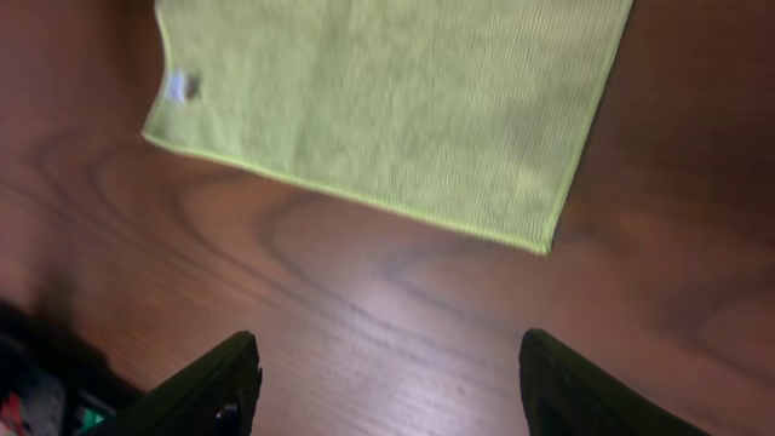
- the cloth located at (x=407, y=104) less than 0.07 m from the end effector fingertips
- no
